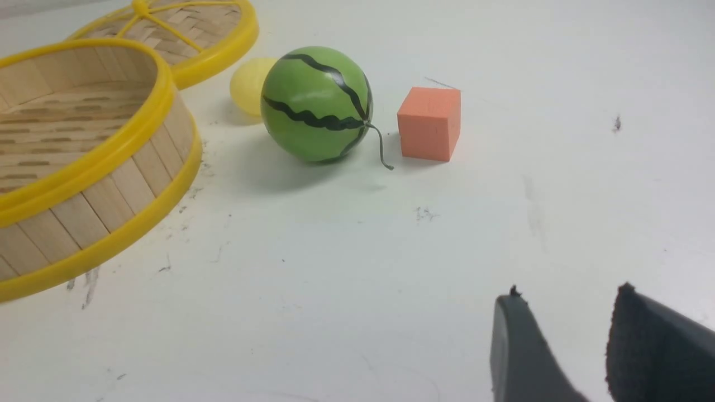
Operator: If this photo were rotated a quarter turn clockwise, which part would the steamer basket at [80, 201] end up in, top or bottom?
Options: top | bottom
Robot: top
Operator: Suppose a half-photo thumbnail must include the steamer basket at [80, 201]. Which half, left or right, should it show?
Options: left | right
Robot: left
